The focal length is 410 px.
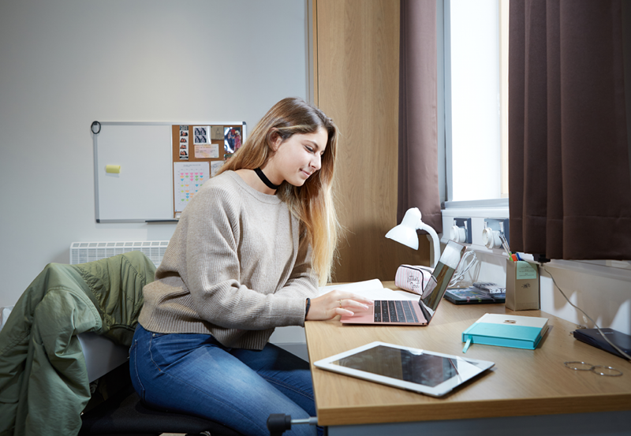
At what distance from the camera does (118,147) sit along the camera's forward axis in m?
2.81

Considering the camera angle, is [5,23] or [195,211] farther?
[5,23]

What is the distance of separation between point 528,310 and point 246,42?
2521mm

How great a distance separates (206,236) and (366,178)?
1116 mm

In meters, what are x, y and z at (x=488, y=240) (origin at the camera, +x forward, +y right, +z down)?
(1.31, 0.55, 0.07)

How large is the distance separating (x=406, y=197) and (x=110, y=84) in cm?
219

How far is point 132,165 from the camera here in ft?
9.23

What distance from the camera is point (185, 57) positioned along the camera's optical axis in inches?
113

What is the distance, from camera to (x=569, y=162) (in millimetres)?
802

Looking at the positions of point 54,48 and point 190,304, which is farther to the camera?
point 54,48

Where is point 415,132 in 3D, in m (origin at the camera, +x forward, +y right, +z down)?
(1.83, 0.44, -0.38)

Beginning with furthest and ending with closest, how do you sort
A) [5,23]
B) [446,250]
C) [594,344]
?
[5,23]
[446,250]
[594,344]

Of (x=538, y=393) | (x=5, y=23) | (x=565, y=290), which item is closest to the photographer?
(x=538, y=393)

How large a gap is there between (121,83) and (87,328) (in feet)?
7.68

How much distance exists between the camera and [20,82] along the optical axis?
278 cm

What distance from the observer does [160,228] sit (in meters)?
2.85

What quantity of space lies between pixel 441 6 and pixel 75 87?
7.83 feet

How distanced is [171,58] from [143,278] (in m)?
2.07

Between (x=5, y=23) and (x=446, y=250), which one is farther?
(x=5, y=23)

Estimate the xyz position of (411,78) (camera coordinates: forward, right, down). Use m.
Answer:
(1.83, 0.43, -0.62)

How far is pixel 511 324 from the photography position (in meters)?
0.92

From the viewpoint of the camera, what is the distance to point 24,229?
2793 millimetres

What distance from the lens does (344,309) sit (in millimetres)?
1054
